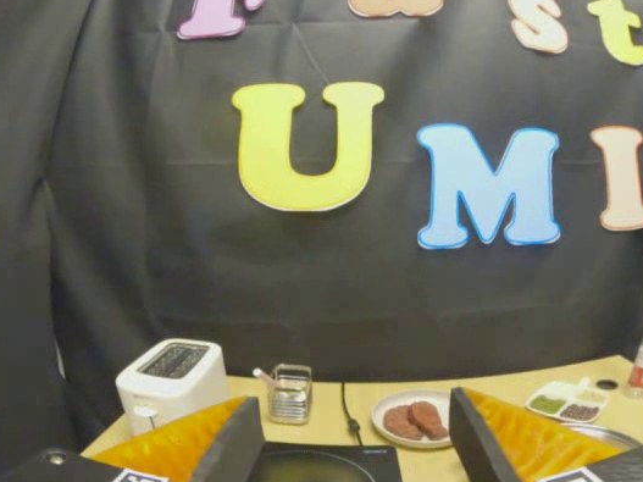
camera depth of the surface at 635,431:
477 mm
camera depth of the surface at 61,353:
872 mm
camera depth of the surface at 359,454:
511 mm
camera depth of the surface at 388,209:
831 mm
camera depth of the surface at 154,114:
834 mm
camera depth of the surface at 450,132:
809 mm
